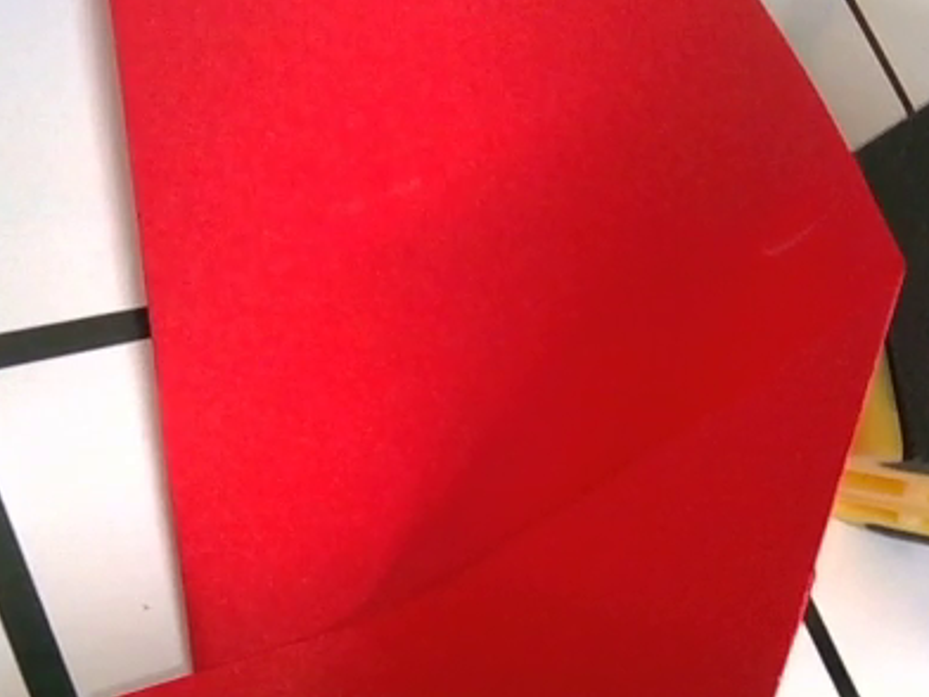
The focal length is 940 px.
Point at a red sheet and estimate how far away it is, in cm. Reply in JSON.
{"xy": [520, 271], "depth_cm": 13.4}
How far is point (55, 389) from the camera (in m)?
0.10
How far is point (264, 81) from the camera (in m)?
0.13
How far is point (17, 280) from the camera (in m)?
0.10
